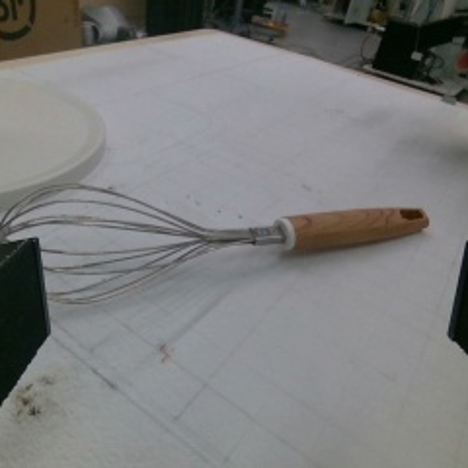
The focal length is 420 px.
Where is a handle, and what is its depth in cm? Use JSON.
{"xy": [316, 231], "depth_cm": 24.8}
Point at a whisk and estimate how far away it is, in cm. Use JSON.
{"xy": [108, 268], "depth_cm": 22.4}
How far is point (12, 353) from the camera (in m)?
0.08
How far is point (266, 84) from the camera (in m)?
0.53
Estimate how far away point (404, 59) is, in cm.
285.9
